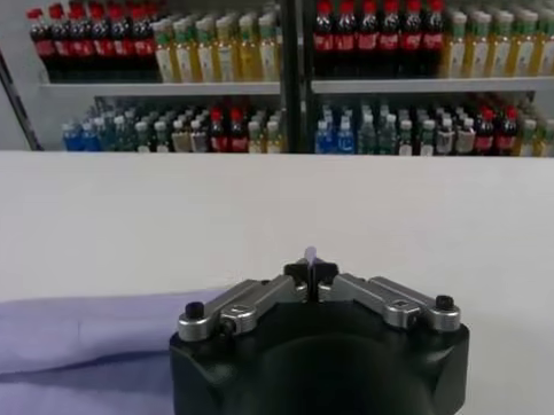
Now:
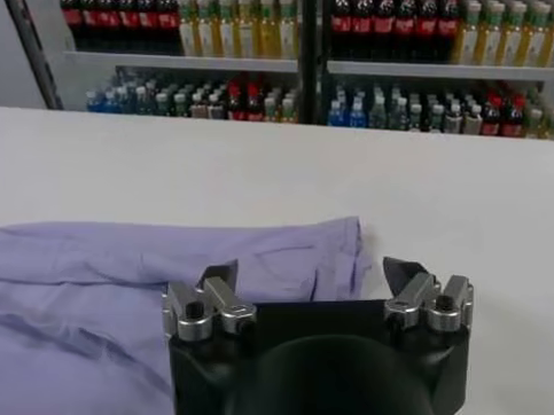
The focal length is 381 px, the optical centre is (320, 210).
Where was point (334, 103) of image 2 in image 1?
[321, 124]
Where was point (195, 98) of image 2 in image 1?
[176, 125]
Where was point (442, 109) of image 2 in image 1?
[433, 124]
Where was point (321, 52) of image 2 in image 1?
[304, 72]
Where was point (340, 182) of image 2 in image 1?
[323, 221]
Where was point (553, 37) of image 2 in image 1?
[542, 45]
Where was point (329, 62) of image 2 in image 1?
[313, 82]
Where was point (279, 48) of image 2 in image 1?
[260, 70]
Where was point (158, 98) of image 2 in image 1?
[138, 126]
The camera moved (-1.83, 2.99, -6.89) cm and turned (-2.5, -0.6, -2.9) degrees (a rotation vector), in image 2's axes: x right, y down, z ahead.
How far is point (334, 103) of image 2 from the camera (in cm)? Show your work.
Match in image 1: (321, 124)
Lens distortion: small
Corrected for the turn = (321, 124) rotated by (2.5, 0.6, 2.9) degrees = (330, 107)
Disparity in x = 330 - 334 = -4 px, too small to triangulate
Estimated depth: about 143.6 cm
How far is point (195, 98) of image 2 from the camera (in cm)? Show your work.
Match in image 1: (176, 125)
Lens distortion: small
Corrected for the turn = (176, 125) rotated by (2.5, 0.6, 2.9) degrees = (184, 101)
Disparity in x = 184 - 195 = -11 px
Pixels from centre = 184 - 320 = -136 px
Depth = (focal length * move right - pixels from centre * move ahead) / disparity = (381 * (-1.83) - (-136) * (-6.89)) / (-11) = (-697.23 - 937.04) / (-11) = -1634.27 / (-11) = 148.6 cm
